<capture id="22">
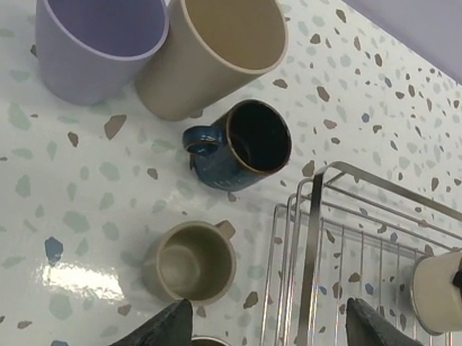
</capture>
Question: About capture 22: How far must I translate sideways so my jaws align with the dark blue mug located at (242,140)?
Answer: 37 mm left

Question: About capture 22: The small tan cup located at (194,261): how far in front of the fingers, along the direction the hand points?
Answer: 158 mm

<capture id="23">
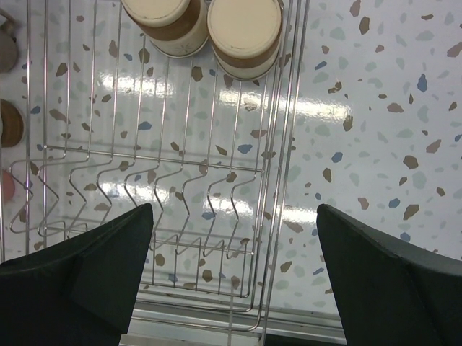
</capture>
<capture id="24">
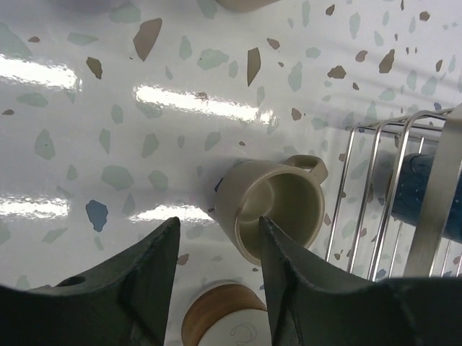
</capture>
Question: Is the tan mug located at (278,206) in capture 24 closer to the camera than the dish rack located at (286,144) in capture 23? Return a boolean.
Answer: true

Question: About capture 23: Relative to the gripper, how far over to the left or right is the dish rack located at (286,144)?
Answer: 65 mm right

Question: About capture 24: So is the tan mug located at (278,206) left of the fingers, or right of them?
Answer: right

